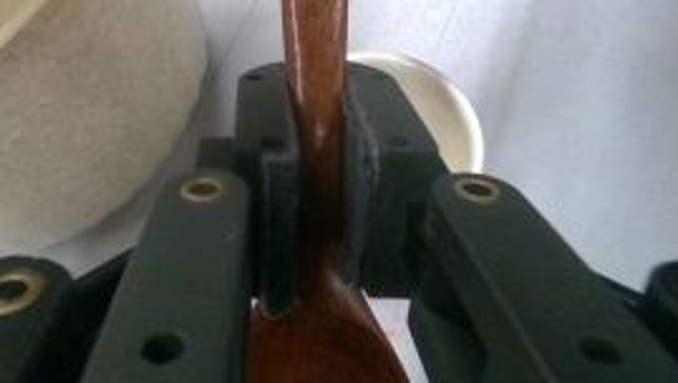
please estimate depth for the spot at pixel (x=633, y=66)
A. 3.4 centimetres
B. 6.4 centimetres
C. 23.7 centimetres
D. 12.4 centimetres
C.
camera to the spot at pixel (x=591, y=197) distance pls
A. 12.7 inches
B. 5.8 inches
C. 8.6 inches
C.
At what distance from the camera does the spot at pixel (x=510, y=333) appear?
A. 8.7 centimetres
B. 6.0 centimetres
B.
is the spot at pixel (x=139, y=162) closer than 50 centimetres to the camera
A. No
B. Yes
B.
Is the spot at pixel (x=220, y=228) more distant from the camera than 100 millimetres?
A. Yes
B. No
B.
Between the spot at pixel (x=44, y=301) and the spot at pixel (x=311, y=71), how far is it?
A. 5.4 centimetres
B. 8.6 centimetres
A.
